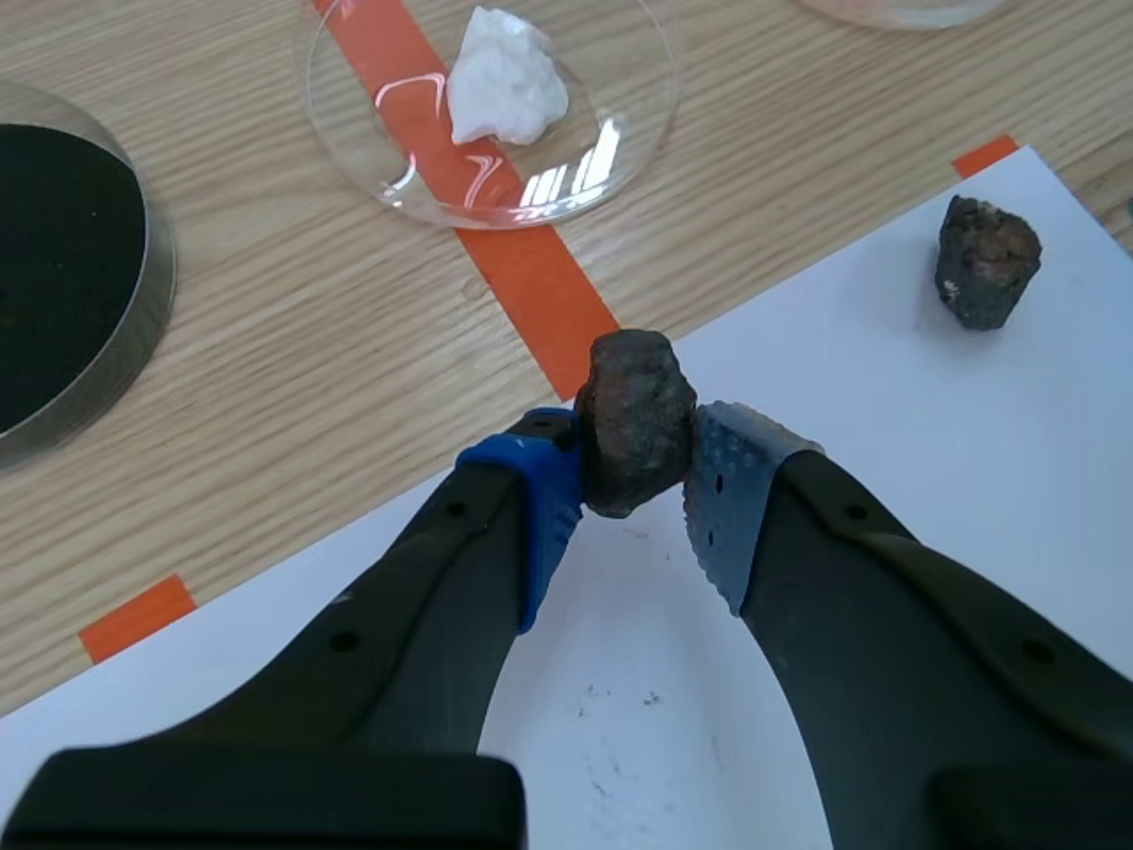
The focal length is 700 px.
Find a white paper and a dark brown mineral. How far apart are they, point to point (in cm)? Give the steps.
White paper: pixel (921, 459), depth ≈ 14.8 cm
Dark brown mineral: pixel (632, 422), depth ≈ 12.0 cm
Offset across the image ≈ 6.5 cm
Depth offset = 14.8 − 12.0 = 2.8 cm
Straight-line distance = √(offset across the image² + depth offset²) = √(6.5² + 2.8²) = 7.1 cm
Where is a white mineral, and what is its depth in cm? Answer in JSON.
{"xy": [503, 75], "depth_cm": 15.4}
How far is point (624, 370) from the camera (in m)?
0.119
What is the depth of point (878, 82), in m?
0.178
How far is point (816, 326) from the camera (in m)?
0.156
